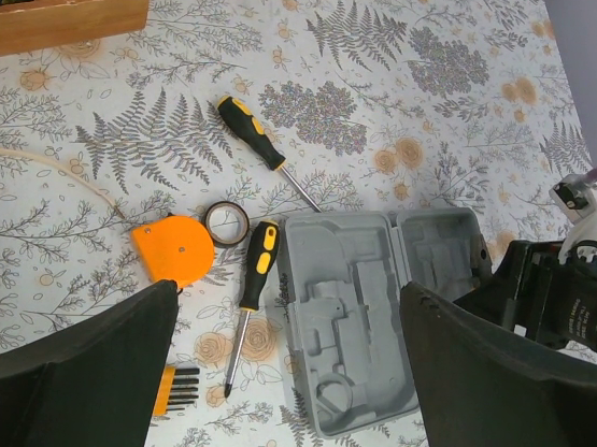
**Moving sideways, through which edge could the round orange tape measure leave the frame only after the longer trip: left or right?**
Right

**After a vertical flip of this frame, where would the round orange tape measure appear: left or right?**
Left

